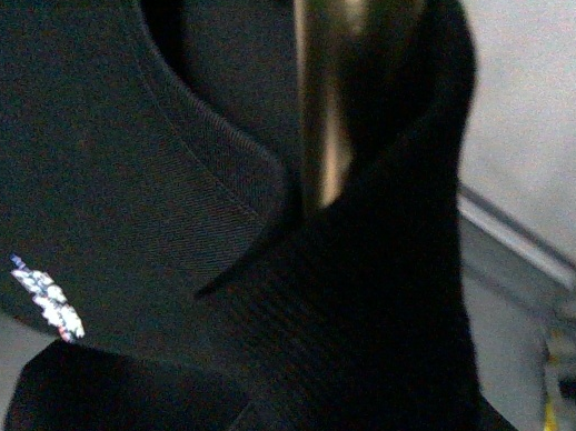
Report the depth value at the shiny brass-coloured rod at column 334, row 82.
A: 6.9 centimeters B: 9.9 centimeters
A
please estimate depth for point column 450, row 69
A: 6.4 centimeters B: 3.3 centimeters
A
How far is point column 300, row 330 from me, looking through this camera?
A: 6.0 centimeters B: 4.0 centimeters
A
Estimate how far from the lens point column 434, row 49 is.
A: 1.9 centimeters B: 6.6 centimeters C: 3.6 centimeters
B
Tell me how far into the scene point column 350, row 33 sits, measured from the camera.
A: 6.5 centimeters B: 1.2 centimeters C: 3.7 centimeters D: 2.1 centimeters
A
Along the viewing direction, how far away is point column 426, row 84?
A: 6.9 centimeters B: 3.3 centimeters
A
